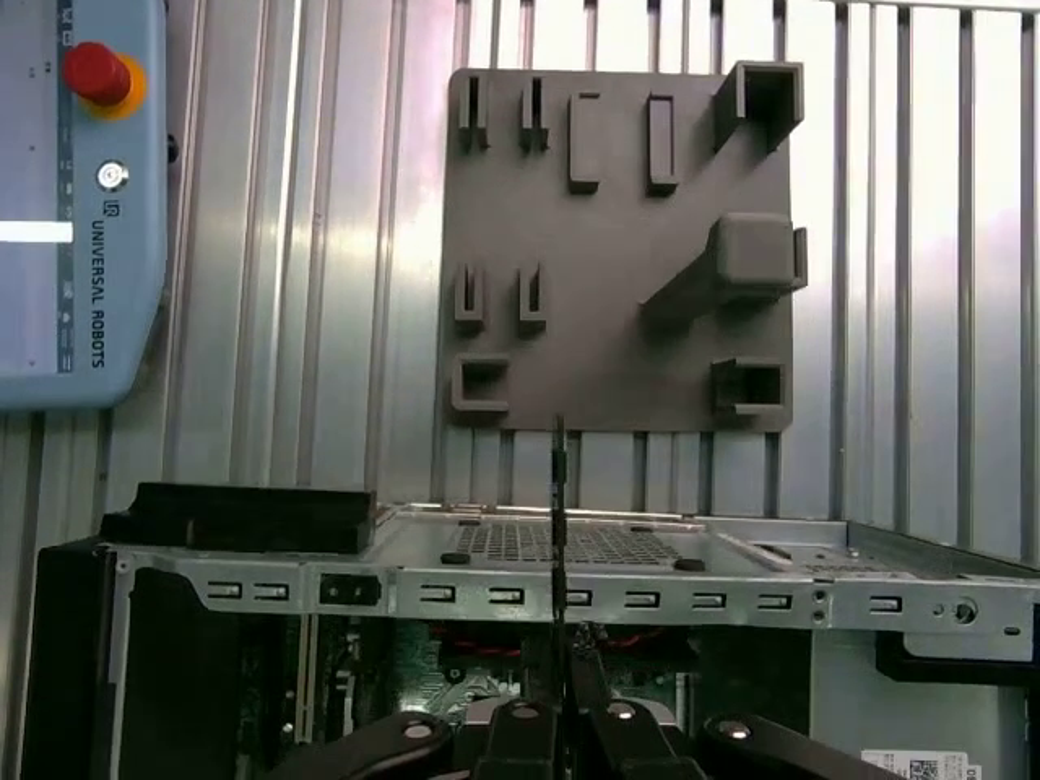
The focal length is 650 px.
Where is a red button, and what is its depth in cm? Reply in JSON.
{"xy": [95, 73], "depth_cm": 32.2}
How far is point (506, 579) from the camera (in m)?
0.21
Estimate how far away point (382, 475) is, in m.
0.38
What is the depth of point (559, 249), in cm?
37.9
